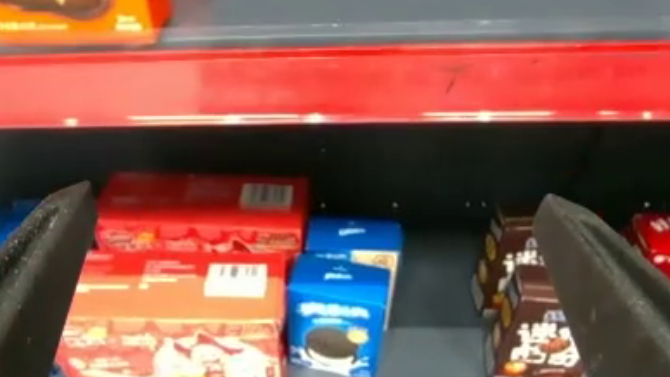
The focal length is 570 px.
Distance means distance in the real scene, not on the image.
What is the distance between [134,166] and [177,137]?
0.268 ft

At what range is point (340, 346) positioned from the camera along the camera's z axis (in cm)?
59.5

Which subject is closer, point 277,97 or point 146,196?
point 277,97

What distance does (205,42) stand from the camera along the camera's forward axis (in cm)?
31.8

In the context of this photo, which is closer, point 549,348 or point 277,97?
point 277,97

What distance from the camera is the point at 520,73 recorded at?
327mm

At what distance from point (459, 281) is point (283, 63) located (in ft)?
1.599

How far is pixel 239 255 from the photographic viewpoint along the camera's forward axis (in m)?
0.556

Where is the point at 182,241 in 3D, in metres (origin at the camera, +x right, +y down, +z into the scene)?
(-0.160, 0.055, 0.592)

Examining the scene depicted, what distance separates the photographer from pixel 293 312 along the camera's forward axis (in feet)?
1.867

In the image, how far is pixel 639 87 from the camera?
33.4 centimetres

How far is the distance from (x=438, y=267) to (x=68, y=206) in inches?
26.28

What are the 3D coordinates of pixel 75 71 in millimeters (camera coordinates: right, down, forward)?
(-143, -64, 314)

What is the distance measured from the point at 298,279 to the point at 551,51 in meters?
0.318

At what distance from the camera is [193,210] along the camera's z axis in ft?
1.971

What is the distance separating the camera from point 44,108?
321 millimetres

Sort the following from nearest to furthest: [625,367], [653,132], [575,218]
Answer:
[625,367] < [575,218] < [653,132]

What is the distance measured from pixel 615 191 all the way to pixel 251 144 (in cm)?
46.7

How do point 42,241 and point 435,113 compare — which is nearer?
point 42,241

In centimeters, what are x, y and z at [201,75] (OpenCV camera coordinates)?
(-7.3, -6.1, 31.6)

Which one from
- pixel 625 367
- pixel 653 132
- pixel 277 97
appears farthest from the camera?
pixel 653 132

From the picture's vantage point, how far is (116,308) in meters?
0.499

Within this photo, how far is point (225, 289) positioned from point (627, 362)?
1.492 feet
